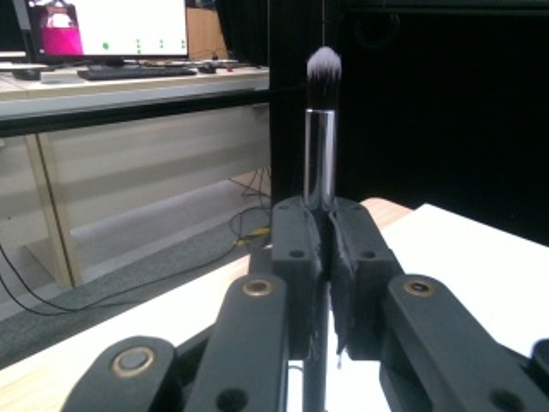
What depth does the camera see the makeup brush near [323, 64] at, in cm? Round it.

9 centimeters.

